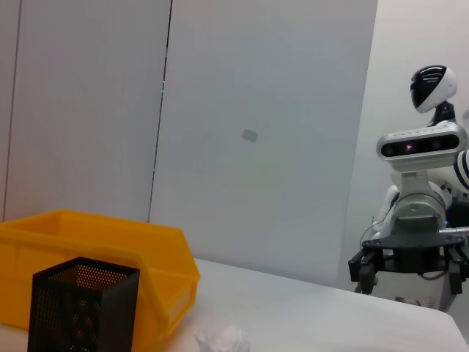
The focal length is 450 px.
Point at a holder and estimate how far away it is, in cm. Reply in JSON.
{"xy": [84, 304], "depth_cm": 38.6}
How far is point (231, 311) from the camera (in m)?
0.661
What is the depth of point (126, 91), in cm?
78.2
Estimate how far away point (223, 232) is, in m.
0.910
